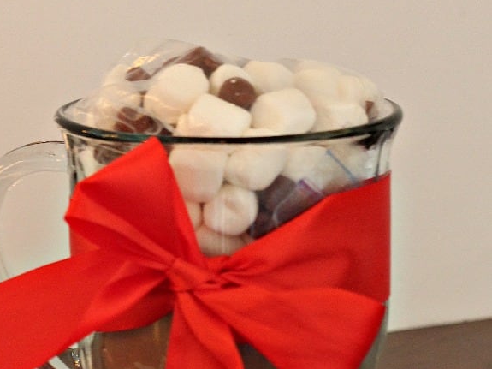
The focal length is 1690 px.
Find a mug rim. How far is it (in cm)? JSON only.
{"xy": [262, 139], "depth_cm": 43.5}
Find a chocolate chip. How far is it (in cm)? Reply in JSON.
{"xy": [200, 59], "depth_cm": 46.4}
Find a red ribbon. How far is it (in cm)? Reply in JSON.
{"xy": [207, 306], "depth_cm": 44.3}
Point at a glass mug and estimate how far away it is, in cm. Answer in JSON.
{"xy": [136, 360], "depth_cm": 46.5}
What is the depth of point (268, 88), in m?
0.455
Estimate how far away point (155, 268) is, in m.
0.447
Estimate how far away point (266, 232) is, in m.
0.446
